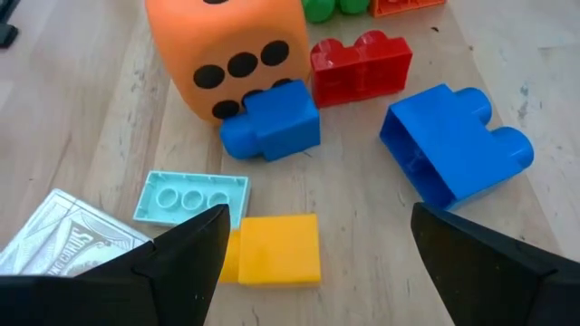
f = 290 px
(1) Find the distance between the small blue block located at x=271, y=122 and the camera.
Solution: 170 millimetres
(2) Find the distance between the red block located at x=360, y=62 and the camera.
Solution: 182 millimetres
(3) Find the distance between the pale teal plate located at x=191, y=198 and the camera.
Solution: 173 millimetres
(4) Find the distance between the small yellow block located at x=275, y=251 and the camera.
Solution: 137 millimetres
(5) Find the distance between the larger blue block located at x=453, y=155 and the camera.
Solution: 149 millimetres
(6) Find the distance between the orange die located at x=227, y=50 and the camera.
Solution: 148 millimetres
